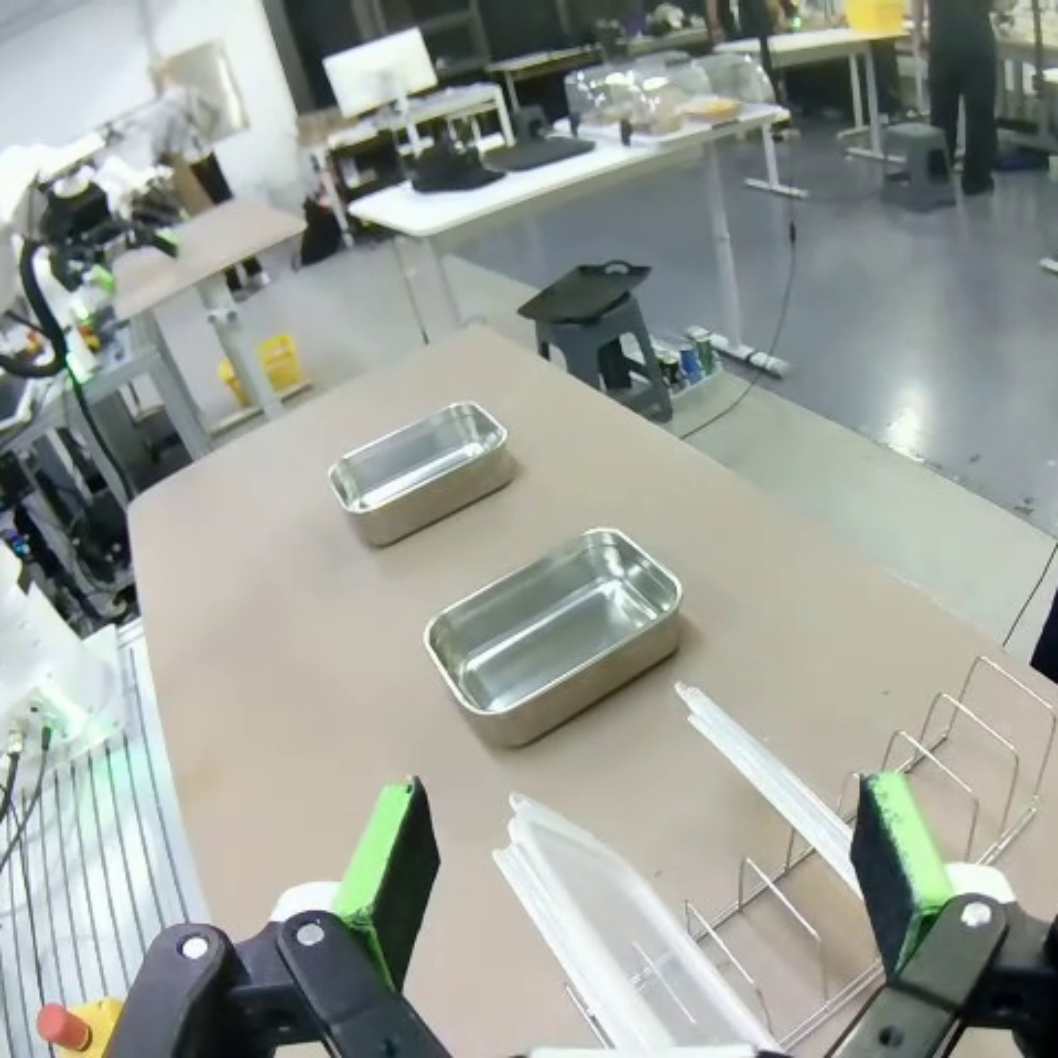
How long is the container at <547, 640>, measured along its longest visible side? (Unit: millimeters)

About 191 mm, I think.

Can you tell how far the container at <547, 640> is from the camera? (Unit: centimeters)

The camera is 65.8 cm from the container at <547, 640>.

